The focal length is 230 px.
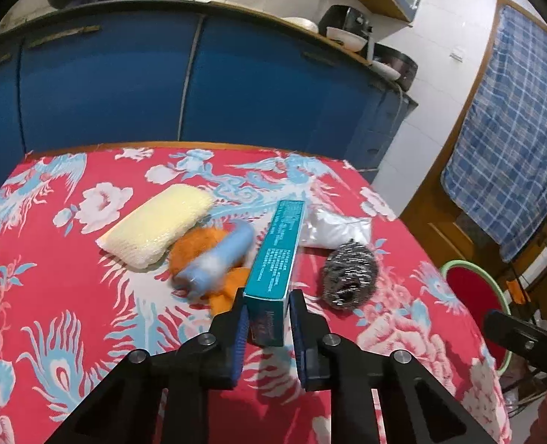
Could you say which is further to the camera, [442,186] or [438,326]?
[442,186]

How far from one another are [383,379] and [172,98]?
55.0 centimetres

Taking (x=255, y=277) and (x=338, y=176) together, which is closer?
(x=255, y=277)

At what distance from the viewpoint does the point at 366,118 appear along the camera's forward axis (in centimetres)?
90.3

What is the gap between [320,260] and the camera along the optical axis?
198 mm

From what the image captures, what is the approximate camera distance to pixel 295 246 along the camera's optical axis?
0.410 ft

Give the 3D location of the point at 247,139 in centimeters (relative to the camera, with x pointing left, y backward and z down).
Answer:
(7.4, -63.2, -23.9)

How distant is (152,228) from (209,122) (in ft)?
1.51

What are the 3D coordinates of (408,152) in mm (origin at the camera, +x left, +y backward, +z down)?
(-815, -1183, -428)

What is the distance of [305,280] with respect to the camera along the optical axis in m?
0.18

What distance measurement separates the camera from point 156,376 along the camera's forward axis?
0.06 m

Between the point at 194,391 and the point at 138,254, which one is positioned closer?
the point at 194,391

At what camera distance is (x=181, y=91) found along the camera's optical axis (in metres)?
0.42

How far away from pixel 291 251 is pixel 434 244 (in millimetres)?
1444

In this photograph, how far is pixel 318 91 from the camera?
64.9 cm

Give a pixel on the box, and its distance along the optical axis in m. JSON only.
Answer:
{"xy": [277, 267], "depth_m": 0.113}

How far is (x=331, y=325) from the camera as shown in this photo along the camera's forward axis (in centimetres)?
15.2

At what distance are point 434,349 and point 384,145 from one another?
1296 mm
